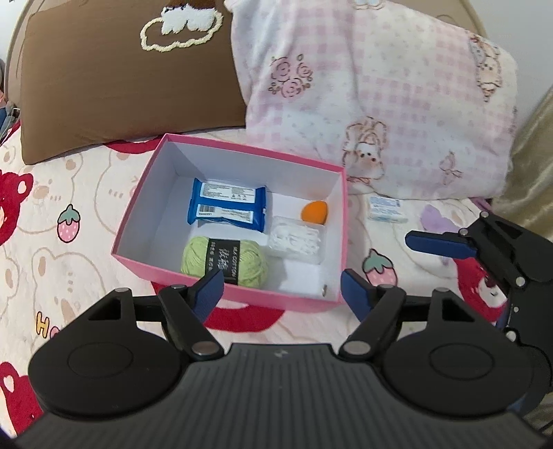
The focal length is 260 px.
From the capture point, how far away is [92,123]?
0.40m

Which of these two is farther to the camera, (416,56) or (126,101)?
(126,101)

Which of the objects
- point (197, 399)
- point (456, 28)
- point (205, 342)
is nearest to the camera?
point (197, 399)

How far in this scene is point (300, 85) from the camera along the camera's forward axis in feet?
1.22

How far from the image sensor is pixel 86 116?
386mm

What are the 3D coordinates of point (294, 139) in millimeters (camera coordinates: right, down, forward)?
(26, -117, 402)

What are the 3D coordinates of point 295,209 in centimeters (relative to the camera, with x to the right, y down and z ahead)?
(2.9, -0.7, 45.2)

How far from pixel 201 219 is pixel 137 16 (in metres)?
0.40

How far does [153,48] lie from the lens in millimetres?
344

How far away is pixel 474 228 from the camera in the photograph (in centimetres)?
15.2

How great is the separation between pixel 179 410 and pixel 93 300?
400 millimetres

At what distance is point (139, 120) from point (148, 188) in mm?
188

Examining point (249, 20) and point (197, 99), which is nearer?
point (249, 20)

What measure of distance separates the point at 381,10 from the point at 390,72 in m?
0.12

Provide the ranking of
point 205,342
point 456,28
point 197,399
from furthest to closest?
1. point 456,28
2. point 205,342
3. point 197,399

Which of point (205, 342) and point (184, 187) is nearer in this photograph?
point (205, 342)

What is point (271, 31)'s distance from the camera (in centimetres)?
32.3

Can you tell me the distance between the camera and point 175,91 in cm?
40.0

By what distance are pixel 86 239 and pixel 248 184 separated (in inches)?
12.40

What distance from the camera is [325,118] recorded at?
0.41 metres

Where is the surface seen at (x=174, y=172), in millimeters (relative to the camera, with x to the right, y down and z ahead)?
(-185, -71, 428)

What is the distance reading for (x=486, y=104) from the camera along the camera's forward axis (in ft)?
1.23

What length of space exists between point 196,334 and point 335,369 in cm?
3.9
